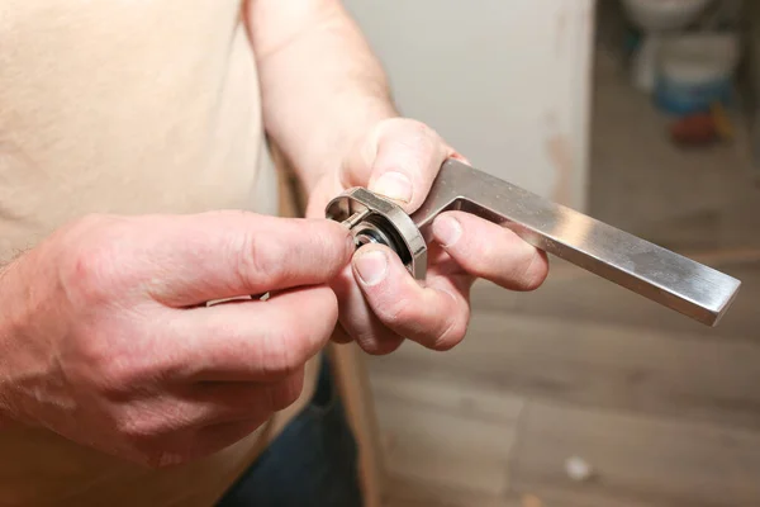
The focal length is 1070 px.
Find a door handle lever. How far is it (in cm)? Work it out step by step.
Pixel: (538, 232)
Endpoints: (341, 194), (740, 285)
Span in the image = √((740 − 341)² + (285 − 194)²) = 409 px
Actual span ≈ 14.5 cm
Depth = focal length × actual span ÷ span in the image = 1070 × 14.5 ÷ 409 = 37.9 cm
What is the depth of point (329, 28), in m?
0.459
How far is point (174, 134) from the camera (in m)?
0.404
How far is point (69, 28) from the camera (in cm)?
38.2
